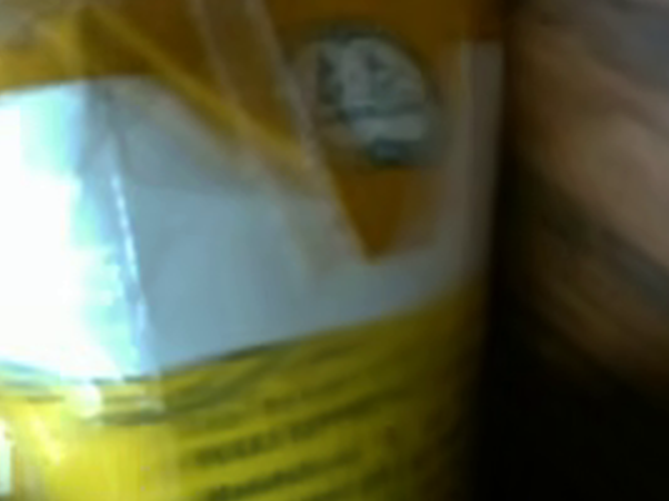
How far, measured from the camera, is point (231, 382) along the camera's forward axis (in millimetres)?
61

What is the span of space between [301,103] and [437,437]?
1.23 inches

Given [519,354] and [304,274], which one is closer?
[304,274]

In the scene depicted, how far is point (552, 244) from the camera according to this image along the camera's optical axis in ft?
0.252

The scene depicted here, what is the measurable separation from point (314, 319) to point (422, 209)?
0.012 m

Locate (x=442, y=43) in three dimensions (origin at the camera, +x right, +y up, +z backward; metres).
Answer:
(0.008, 0.016, -0.064)

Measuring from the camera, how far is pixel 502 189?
78 mm

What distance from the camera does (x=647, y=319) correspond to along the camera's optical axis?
0.074m

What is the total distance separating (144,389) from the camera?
0.197 feet

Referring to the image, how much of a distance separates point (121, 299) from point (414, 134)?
2.5 cm

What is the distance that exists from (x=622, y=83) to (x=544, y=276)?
0.019 meters

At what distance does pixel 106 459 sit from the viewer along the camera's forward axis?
0.062 meters

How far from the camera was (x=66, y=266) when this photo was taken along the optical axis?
0.058 meters

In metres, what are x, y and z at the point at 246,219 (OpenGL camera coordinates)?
(-0.006, 0.002, -0.058)

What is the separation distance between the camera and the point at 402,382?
6.6 centimetres

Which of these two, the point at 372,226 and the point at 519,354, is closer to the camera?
the point at 372,226

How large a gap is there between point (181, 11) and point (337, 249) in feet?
0.067

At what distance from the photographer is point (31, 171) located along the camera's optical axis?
56mm

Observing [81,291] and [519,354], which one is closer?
[81,291]

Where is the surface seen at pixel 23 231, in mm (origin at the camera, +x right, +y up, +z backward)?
(-23, 1, -58)
